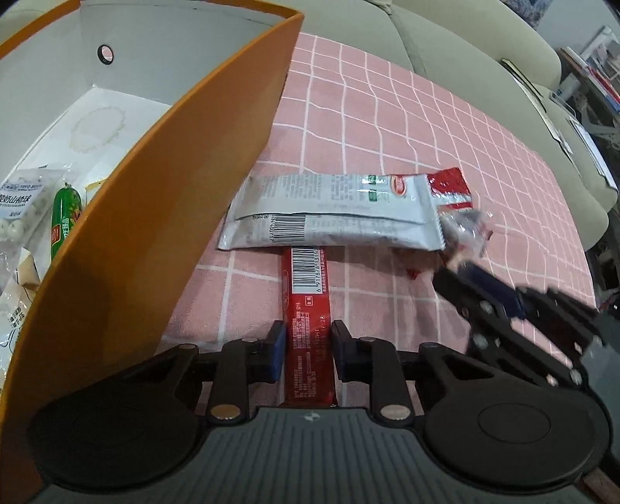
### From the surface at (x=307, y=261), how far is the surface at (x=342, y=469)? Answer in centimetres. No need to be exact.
approx. 14 centimetres

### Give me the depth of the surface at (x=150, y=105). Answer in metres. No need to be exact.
approx. 0.21 metres

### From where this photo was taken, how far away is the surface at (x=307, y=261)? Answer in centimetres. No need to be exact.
approx. 18 centimetres

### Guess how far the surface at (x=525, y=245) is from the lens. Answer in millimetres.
approx. 280 millimetres

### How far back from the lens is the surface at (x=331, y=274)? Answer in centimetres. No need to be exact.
approx. 20 centimetres

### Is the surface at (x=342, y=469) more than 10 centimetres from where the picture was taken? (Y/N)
N

